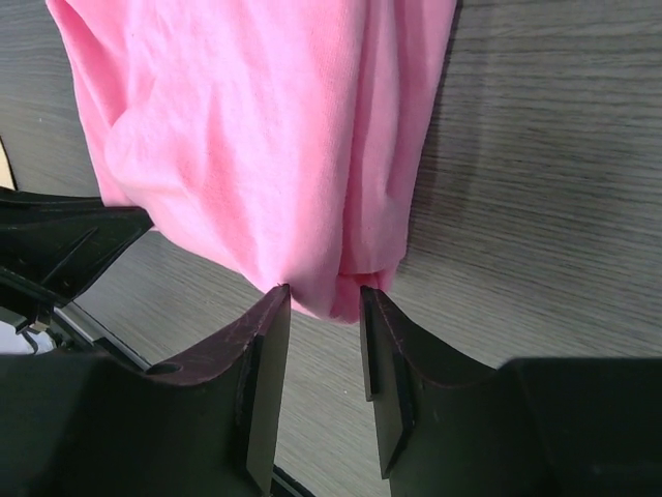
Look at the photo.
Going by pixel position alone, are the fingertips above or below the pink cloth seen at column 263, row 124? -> below
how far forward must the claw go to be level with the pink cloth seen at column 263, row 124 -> 3.9 centimeters
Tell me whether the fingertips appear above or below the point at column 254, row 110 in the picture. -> below
